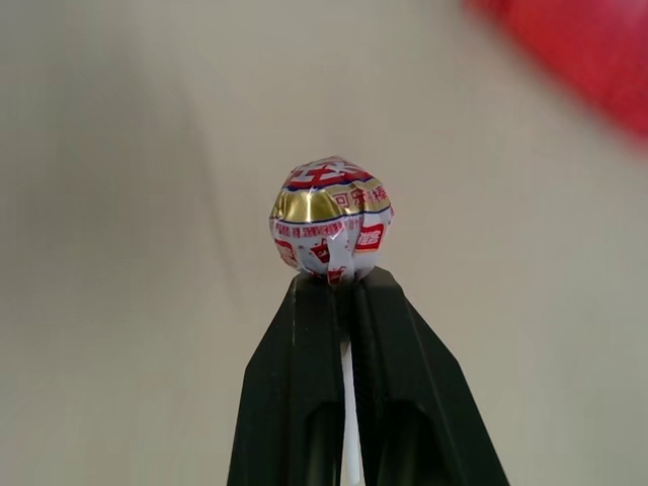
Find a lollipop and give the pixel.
<330, 218>
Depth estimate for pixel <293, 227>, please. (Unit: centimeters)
8.1 centimetres
